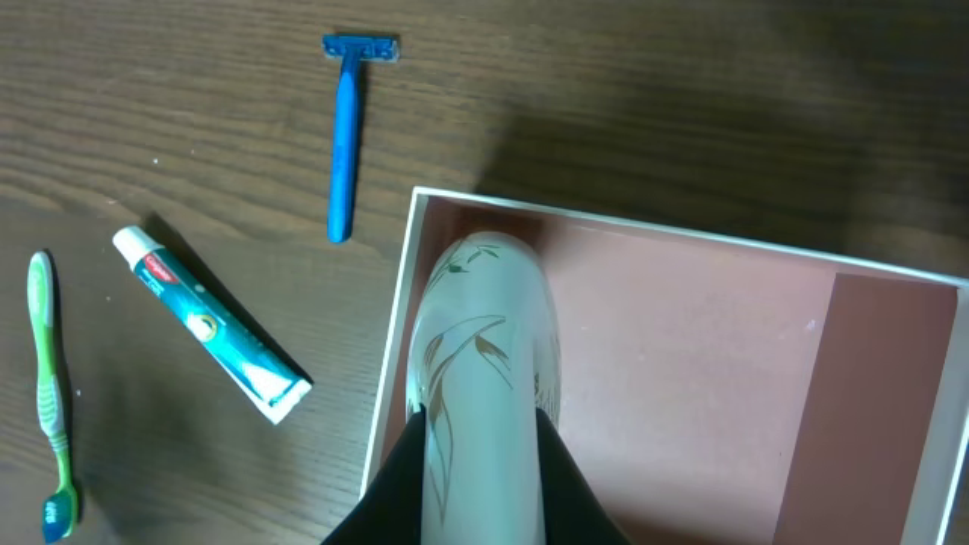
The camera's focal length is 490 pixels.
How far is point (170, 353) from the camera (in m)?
0.306
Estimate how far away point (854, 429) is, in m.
0.203
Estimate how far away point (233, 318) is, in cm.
28.9
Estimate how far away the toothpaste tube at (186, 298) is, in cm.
28.7
